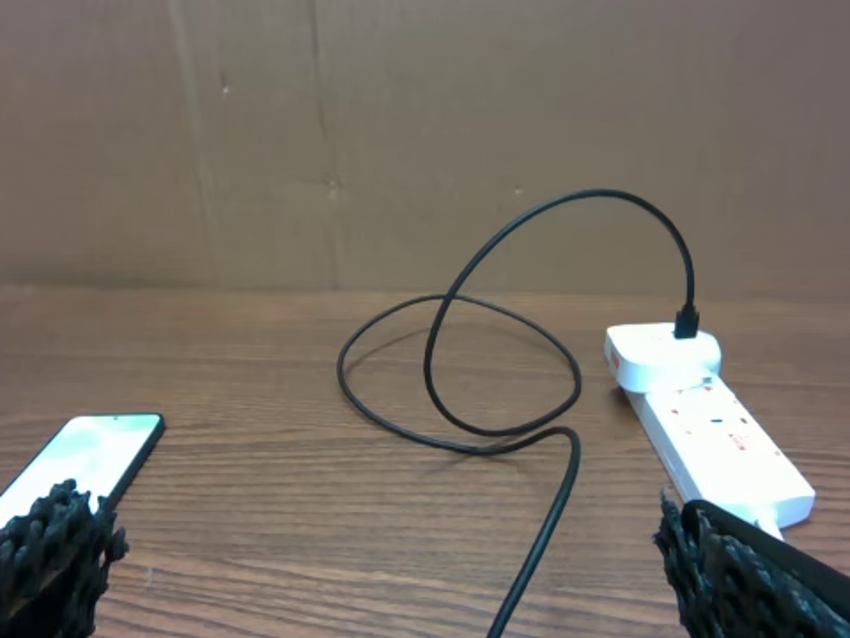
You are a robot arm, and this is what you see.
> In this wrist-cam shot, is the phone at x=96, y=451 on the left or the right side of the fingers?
Left for the phone at x=96, y=451.
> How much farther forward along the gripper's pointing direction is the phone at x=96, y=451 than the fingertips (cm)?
Approximately 24.6 cm.
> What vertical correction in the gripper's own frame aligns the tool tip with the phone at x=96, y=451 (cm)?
Go 17.6 cm down.
